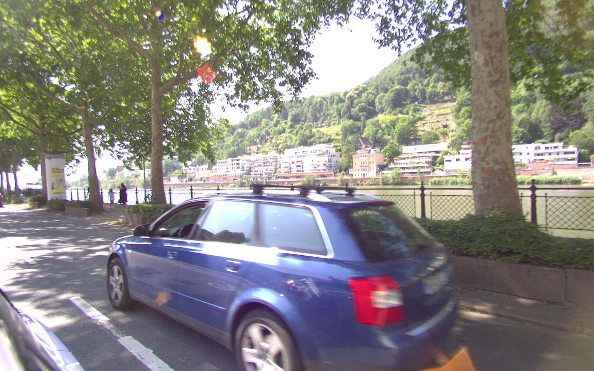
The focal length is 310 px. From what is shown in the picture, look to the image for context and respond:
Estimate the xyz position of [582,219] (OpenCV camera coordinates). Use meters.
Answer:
(6.16, 0.71, 6.55)

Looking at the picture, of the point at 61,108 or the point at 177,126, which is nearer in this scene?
the point at 177,126

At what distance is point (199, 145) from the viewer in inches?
882

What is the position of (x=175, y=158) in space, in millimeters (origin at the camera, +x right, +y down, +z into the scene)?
(-8603, -1839, 22796)

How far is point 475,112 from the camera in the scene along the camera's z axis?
5.11 m

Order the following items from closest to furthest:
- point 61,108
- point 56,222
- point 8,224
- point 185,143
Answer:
point 8,224 → point 56,222 → point 185,143 → point 61,108

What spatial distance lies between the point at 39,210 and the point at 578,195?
29.7m

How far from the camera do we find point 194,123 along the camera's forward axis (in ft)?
62.6

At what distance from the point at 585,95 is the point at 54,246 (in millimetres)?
13880

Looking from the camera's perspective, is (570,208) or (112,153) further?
(112,153)

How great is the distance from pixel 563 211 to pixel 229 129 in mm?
21255

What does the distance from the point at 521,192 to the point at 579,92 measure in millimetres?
5020

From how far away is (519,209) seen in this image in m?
4.49

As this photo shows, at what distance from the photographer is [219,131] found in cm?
2386

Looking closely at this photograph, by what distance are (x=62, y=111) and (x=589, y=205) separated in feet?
118

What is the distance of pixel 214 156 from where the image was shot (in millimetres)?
24717

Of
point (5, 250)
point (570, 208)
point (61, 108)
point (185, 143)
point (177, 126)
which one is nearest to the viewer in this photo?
point (570, 208)

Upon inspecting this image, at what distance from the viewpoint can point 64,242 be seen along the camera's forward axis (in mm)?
8578

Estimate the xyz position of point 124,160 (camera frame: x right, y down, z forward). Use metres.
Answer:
(-15.39, -2.14, 28.24)

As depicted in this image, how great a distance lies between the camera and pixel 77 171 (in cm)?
3156

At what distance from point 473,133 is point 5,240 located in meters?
12.1

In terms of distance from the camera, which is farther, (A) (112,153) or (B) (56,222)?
(A) (112,153)

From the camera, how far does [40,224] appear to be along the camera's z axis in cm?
1299
